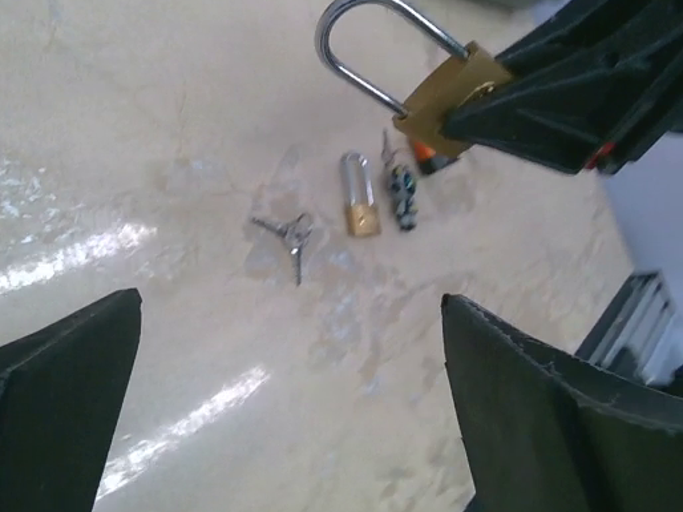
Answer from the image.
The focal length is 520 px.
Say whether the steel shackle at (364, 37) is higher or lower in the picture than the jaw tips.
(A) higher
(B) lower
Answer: (A) higher
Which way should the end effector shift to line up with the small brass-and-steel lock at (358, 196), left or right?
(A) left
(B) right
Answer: (B) right
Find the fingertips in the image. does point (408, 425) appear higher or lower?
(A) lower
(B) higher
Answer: (A) lower
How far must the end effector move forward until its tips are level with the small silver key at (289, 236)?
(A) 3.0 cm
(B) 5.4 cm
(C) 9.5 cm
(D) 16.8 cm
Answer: (D) 16.8 cm
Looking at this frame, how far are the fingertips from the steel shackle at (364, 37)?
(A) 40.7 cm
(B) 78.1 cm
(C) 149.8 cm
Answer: (A) 40.7 cm
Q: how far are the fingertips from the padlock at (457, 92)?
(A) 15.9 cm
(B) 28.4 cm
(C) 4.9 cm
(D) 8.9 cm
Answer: (A) 15.9 cm
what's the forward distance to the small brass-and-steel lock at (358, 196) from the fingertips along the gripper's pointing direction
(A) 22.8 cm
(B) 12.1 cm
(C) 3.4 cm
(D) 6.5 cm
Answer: (A) 22.8 cm
